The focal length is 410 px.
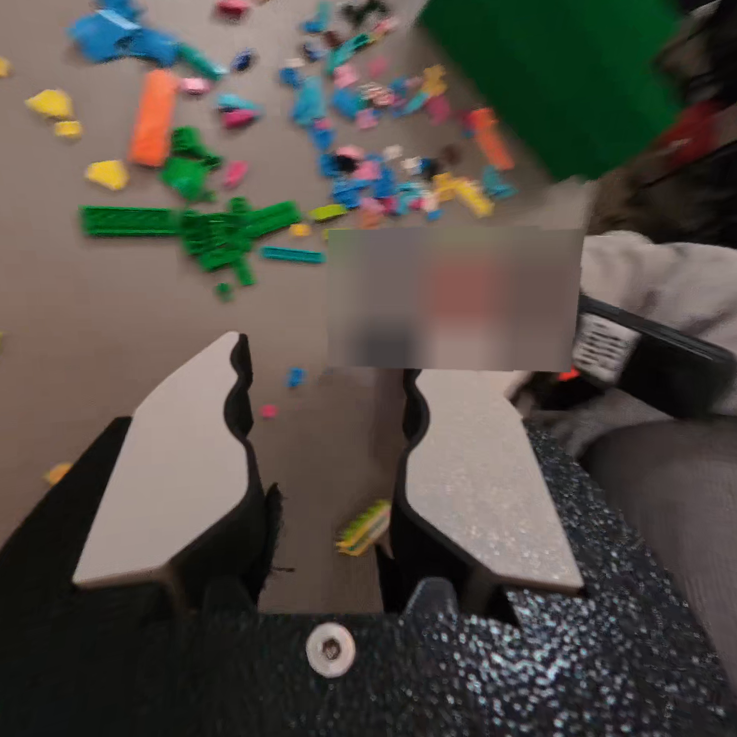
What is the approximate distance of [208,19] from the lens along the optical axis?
0.938 ft

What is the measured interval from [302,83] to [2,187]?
9.25 inches

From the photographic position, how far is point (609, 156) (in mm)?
504

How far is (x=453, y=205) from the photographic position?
413 mm

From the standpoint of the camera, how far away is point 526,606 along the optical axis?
0.061m

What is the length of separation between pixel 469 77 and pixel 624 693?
1.879 feet

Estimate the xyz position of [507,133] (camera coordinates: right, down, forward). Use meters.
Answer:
(0.163, -0.284, 0.513)

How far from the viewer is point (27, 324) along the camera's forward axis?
180 millimetres

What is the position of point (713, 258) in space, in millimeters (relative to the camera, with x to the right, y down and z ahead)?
(309, -100, 408)

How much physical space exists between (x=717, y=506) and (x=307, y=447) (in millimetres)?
307

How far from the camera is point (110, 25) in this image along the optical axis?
0.763 ft

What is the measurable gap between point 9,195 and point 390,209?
261mm

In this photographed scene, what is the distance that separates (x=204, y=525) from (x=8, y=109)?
0.266 meters

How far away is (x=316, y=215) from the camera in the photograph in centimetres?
29.5

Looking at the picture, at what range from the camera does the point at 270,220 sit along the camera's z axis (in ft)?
0.892

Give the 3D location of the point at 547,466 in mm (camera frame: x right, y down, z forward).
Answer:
(34, 19, 84)

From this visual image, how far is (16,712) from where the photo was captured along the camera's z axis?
0.043 meters
